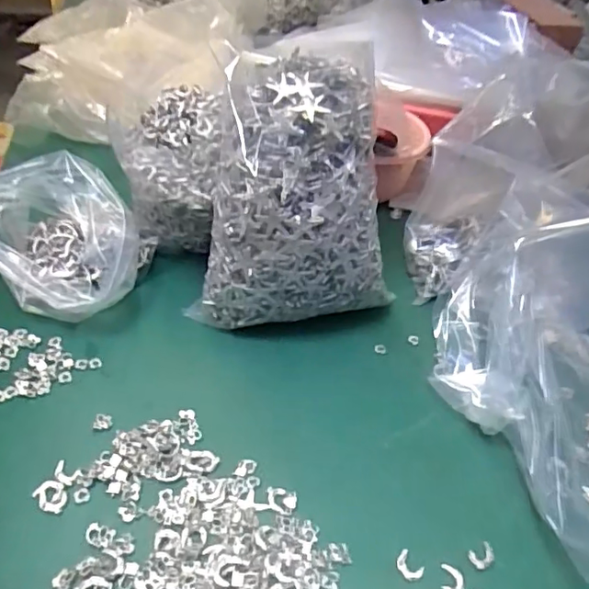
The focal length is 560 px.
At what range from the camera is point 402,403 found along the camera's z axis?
19.15 inches

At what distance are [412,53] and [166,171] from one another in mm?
467

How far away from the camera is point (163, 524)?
0.385 m

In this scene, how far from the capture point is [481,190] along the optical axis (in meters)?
0.588

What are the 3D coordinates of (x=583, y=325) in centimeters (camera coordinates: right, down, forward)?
(28.4, 3.0, 55.6)

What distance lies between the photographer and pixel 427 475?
439mm

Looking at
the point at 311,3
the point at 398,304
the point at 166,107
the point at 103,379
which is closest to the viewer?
the point at 103,379

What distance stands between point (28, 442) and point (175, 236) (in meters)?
0.230

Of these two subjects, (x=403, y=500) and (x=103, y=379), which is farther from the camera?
(x=103, y=379)

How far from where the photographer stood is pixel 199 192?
49.4 cm

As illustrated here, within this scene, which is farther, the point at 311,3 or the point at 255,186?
the point at 311,3

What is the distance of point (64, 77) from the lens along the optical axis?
2.340 feet

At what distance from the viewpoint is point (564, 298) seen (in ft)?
1.816

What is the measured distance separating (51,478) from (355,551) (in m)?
0.216

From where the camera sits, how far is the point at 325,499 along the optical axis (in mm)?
415

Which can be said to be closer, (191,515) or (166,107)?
(191,515)

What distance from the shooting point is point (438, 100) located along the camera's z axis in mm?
714

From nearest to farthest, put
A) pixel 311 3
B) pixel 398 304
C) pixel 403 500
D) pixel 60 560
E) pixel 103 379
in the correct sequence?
pixel 60 560, pixel 403 500, pixel 103 379, pixel 398 304, pixel 311 3

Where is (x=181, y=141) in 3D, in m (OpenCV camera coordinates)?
(-0.103, -0.140, 0.503)

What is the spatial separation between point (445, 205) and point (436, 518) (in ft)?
1.105

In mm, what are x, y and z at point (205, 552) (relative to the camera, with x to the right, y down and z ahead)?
(-58, 167, 375)

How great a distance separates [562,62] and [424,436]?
614 mm

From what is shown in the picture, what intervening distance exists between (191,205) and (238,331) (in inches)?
4.79
